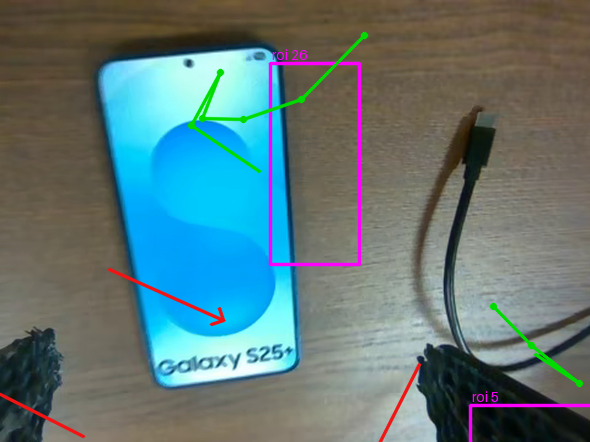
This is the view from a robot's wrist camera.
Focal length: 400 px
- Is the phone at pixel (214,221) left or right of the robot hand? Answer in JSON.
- {"value": "left"}
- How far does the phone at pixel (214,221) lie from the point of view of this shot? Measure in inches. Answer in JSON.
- {"value_in": 7.1}
